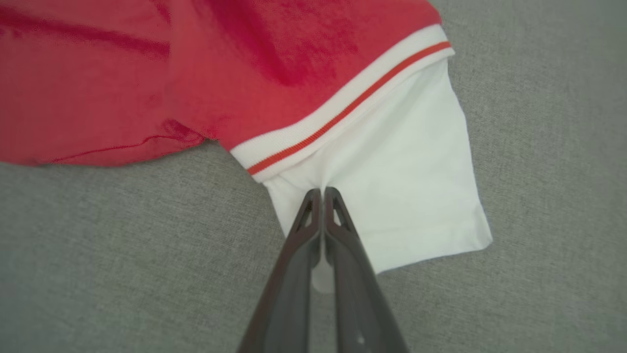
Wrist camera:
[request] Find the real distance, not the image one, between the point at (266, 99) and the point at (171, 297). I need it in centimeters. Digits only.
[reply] 10.9
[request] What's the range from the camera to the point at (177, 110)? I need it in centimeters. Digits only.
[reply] 11.9
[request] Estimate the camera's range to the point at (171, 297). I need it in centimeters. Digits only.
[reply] 11.6
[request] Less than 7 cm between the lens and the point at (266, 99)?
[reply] no
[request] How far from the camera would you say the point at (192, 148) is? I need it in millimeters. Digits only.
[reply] 129
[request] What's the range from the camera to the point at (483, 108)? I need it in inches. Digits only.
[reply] 6.1
